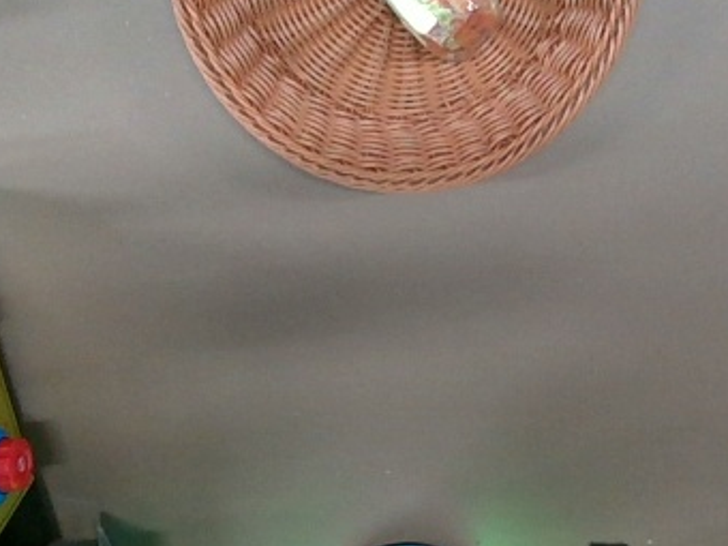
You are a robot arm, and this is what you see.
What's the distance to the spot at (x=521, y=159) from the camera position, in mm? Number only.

550

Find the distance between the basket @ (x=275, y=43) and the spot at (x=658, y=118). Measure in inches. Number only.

11.0

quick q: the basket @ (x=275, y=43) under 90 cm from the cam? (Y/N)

Y

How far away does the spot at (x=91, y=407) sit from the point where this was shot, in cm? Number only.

69.9

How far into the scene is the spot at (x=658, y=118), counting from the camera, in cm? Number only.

59.4

